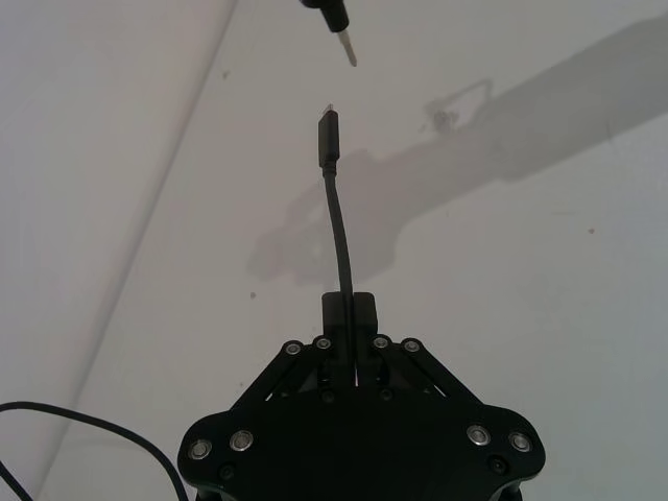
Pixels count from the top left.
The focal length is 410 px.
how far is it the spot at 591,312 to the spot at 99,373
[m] 0.340m
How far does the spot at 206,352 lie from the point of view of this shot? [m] 0.277m
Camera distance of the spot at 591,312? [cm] 19.1cm
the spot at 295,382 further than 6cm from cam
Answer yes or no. yes
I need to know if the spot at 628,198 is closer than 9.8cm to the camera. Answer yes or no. no
